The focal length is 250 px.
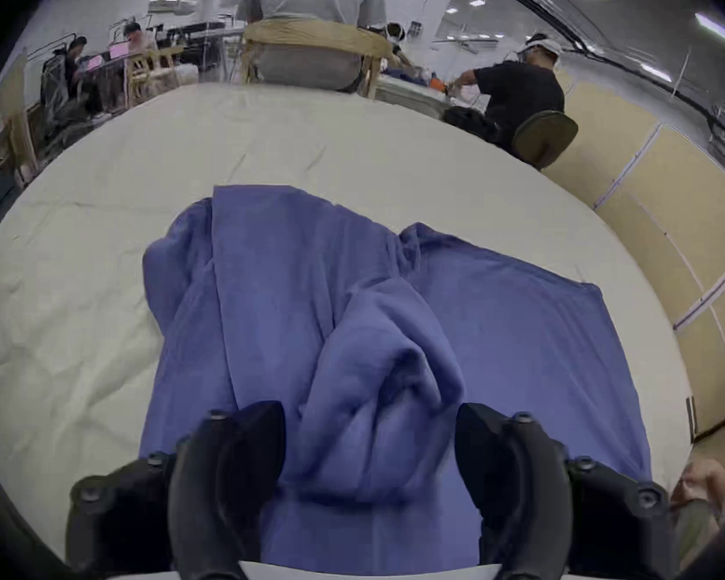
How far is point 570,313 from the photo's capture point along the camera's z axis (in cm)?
22.8

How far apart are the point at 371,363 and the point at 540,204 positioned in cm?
55.1

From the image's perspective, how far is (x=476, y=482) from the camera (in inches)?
2.60

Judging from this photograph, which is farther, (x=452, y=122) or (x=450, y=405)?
(x=452, y=122)

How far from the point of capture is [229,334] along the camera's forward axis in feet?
0.392

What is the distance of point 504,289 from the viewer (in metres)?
0.212

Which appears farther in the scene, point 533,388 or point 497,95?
point 497,95

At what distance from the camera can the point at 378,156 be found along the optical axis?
1.030 feet

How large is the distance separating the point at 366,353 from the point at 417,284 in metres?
0.091

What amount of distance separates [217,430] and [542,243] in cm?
42.2

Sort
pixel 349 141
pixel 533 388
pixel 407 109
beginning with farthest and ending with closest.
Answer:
pixel 407 109 → pixel 349 141 → pixel 533 388

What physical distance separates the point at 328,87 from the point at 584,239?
0.891m

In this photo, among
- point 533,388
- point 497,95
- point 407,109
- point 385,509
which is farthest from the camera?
point 497,95

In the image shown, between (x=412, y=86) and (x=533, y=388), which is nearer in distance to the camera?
(x=533, y=388)

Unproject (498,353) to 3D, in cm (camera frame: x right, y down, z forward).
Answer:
(10.3, 4.8, 16.7)

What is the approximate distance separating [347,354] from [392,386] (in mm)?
28

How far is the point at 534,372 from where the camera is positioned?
165 millimetres

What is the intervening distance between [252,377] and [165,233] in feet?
0.454

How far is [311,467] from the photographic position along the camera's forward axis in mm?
90

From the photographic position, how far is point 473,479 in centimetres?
6.9

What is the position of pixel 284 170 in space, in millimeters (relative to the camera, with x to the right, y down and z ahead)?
(-83, -125, 235)

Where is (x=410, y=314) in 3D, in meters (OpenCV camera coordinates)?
(0.024, 0.012, 0.122)

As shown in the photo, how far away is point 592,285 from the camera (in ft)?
0.952
